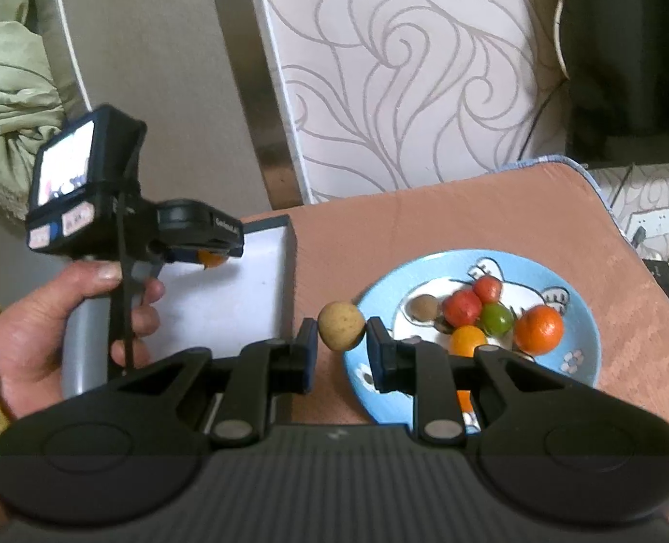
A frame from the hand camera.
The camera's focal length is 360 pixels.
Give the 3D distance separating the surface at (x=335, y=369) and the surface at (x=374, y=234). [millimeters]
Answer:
Around 194 millimeters
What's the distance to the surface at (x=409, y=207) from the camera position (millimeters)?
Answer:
Around 464 millimeters
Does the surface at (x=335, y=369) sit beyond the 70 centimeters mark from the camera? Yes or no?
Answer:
No
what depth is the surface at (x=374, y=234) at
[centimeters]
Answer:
Around 43.4 centimeters
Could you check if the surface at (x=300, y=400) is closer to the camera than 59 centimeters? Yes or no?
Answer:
Yes
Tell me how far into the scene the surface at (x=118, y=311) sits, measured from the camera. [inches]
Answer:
Around 6.9 inches
